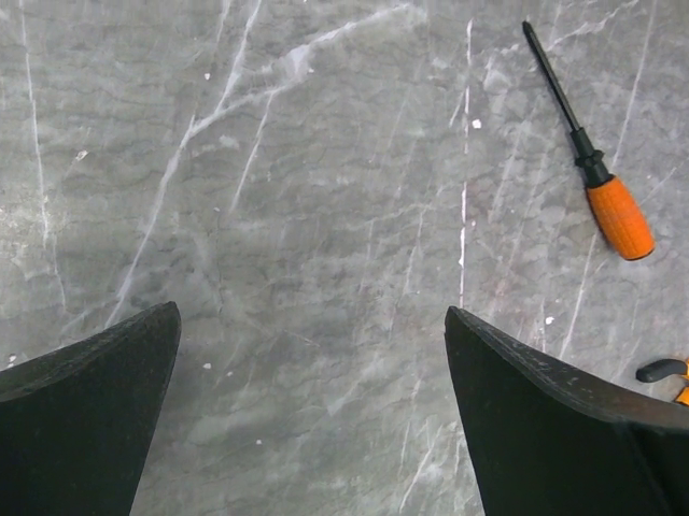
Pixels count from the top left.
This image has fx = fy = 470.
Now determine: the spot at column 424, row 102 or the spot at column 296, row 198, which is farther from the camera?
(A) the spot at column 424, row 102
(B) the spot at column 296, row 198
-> A
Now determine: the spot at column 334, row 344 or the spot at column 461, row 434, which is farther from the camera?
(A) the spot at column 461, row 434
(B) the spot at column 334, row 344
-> A
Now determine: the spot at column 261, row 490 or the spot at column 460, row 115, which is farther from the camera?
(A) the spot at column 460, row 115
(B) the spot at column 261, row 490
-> A
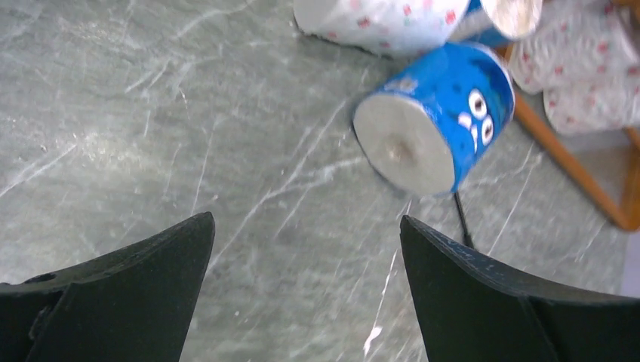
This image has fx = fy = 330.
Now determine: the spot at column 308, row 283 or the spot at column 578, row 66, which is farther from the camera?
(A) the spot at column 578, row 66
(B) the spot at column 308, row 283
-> A
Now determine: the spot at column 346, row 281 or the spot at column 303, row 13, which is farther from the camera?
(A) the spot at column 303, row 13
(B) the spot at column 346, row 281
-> B
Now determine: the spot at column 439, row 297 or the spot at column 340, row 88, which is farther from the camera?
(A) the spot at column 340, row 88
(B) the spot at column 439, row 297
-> A
